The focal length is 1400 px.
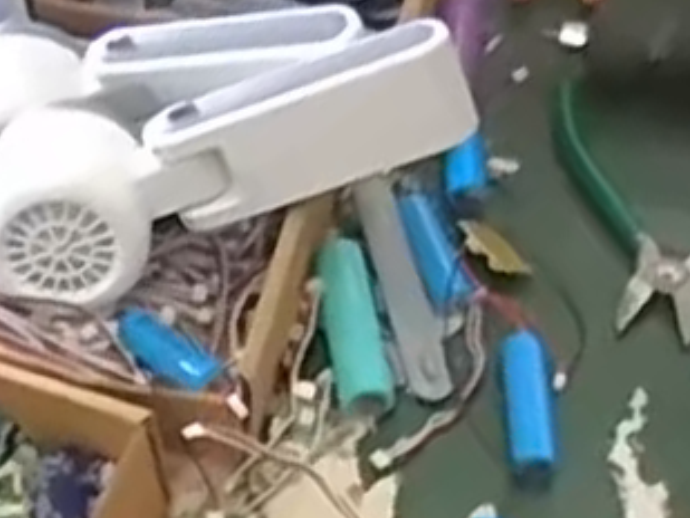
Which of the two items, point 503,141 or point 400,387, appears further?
point 503,141

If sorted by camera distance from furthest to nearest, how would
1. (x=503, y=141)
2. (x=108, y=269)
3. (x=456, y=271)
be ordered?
(x=503, y=141)
(x=456, y=271)
(x=108, y=269)

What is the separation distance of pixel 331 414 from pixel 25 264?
0.374 ft

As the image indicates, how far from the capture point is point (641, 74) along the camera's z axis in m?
0.557

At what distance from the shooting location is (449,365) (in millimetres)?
486

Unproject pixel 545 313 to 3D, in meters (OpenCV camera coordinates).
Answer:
(0.070, 0.019, 0.503)

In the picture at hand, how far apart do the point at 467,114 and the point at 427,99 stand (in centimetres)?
1.4

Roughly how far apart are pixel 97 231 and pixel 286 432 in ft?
0.306

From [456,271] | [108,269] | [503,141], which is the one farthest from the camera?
[503,141]

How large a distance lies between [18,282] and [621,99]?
0.252 metres

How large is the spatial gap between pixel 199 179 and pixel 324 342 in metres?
0.075

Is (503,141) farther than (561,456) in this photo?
Yes

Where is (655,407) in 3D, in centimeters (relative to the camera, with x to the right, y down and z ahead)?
(10.2, 4.9, 47.9)

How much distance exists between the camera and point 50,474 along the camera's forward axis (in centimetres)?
42.3

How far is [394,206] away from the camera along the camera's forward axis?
52.9 centimetres

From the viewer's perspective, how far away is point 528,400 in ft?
1.554

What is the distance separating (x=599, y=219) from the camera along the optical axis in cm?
53.3

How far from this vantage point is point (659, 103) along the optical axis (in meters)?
0.560

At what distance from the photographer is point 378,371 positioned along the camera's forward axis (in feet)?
1.587

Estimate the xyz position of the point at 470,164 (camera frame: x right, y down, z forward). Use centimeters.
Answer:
(4.7, -3.6, 53.9)

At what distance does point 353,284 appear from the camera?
1.641 feet

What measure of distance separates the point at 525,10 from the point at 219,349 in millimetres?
230

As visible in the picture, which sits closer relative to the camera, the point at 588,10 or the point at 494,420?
the point at 494,420
